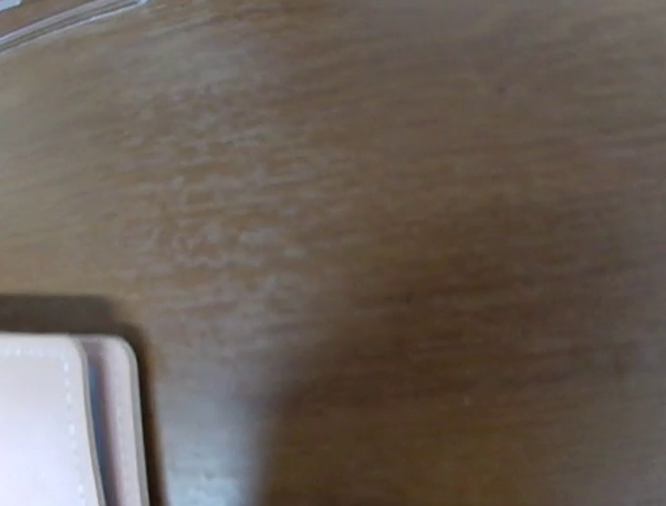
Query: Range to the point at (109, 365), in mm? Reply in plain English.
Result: Seen from the camera, the point at (109, 365) lies at a depth of 99 mm.
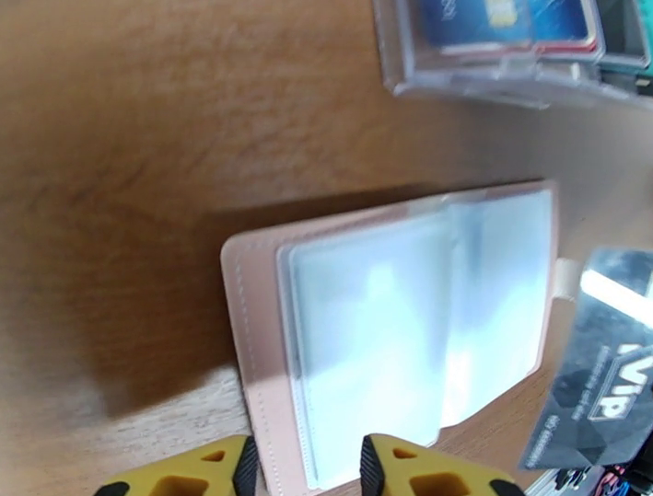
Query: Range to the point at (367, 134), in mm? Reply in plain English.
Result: Seen from the camera, the point at (367, 134) lies at a depth of 113 mm.
